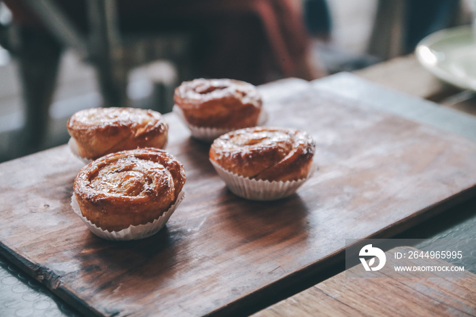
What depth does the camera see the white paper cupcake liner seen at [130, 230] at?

518mm

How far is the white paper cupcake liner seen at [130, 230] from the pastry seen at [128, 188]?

29mm

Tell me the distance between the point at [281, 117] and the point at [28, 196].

253mm

